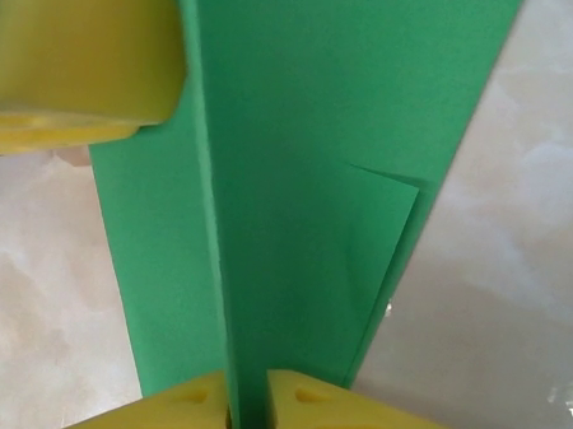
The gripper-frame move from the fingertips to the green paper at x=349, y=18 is 1.9cm to the right, 6.3cm up and 3.7cm forward.
